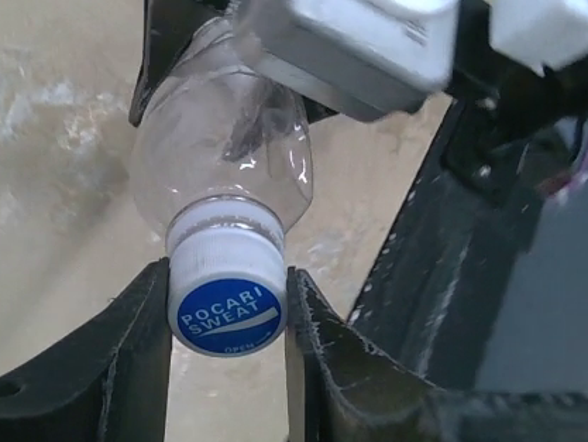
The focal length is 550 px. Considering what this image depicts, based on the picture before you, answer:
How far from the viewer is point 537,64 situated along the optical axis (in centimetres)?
11.6

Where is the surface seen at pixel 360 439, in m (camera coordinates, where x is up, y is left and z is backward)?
(-0.016, -0.005, -0.043)

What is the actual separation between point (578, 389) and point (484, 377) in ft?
0.349

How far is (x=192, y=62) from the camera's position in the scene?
169 millimetres

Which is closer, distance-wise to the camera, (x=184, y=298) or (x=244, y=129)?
(x=184, y=298)

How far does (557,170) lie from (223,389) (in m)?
0.384

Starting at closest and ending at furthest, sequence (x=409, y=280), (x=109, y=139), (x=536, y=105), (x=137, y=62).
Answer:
(x=109, y=139) → (x=137, y=62) → (x=409, y=280) → (x=536, y=105)

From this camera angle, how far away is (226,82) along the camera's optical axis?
0.526 feet

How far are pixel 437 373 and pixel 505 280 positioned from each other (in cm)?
11.0

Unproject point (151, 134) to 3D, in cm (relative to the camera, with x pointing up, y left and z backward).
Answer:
(2.7, 4.4, -16.7)

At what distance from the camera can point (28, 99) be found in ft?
1.030

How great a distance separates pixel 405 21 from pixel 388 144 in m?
0.348

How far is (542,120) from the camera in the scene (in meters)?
0.474

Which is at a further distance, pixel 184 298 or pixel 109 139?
pixel 109 139

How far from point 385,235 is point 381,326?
0.070m

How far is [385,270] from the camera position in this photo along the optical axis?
41.3 centimetres

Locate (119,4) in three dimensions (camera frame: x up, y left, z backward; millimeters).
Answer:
(147, 119, -358)

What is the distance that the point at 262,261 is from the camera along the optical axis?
128 mm

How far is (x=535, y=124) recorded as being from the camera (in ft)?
1.578

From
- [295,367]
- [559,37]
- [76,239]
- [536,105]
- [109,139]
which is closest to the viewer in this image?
[295,367]

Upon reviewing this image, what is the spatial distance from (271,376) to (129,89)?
205 mm

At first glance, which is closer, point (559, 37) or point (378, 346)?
point (559, 37)

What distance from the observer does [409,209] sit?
0.440 m
